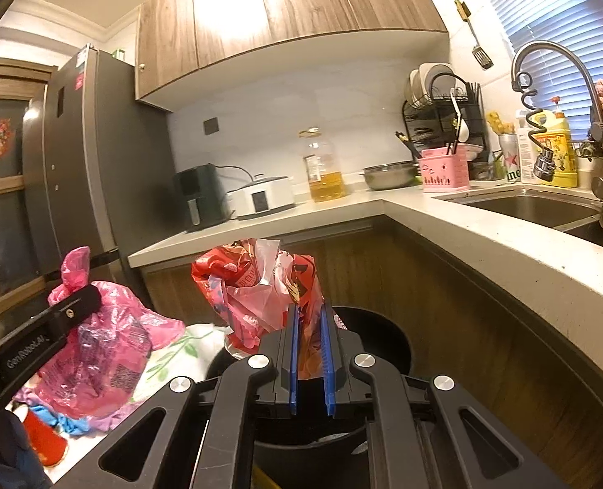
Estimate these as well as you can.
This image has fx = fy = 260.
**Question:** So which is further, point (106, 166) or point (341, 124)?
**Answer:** Point (341, 124).

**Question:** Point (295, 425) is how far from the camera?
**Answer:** Roughly 30.7 cm from the viewpoint.

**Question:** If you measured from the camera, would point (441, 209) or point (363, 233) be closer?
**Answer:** Going with point (441, 209).

